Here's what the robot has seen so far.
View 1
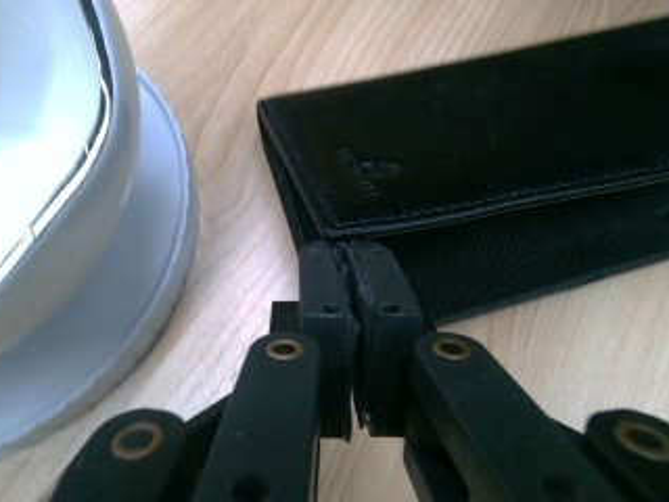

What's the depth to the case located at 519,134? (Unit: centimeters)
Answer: ~14 cm
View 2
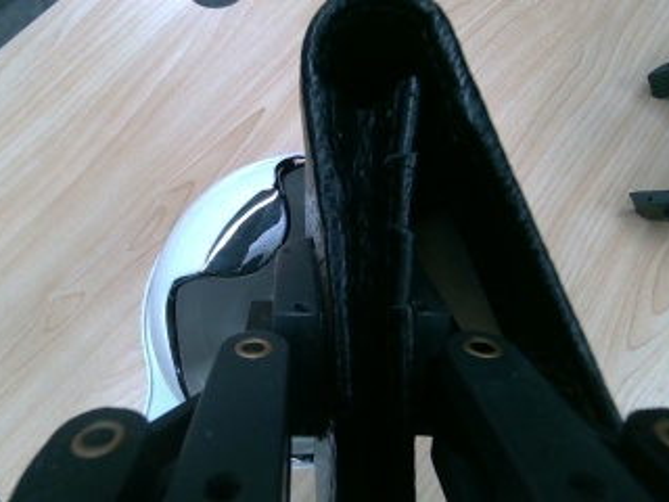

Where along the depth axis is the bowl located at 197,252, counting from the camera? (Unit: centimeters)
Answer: ~16 cm
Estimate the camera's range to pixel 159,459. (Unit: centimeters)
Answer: ~6 cm
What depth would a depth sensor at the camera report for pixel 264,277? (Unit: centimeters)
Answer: ~16 cm
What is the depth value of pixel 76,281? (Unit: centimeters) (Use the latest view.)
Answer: ~27 cm
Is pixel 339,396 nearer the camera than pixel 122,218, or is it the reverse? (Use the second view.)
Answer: pixel 339,396
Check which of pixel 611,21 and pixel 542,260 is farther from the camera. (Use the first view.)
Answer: pixel 611,21
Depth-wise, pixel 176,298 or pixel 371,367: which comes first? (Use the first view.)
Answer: pixel 371,367
